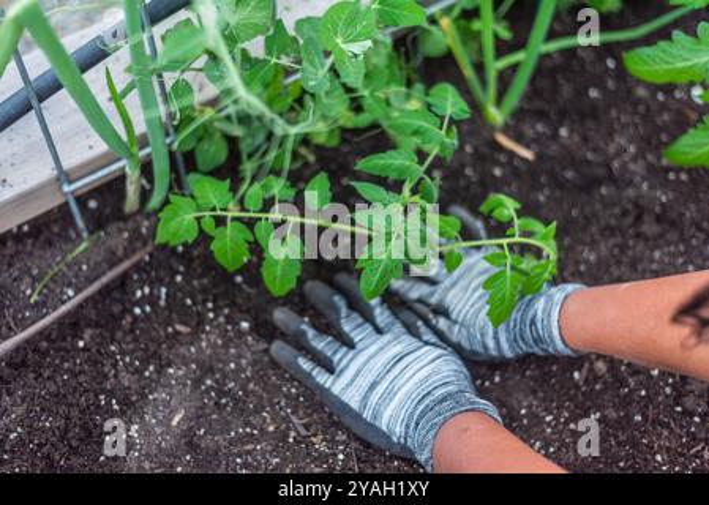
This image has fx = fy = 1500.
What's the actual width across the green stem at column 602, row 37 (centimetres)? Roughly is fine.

The green stem at column 602, row 37 is approximately 1 centimeter in width.

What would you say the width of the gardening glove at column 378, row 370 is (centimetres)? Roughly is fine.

A grasp on the gardening glove at column 378, row 370 requires a jaw opening of about 11 centimeters.

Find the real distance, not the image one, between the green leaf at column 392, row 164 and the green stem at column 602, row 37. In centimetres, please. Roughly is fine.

The distance of the green leaf at column 392, row 164 from the green stem at column 602, row 37 is about 36 centimeters.

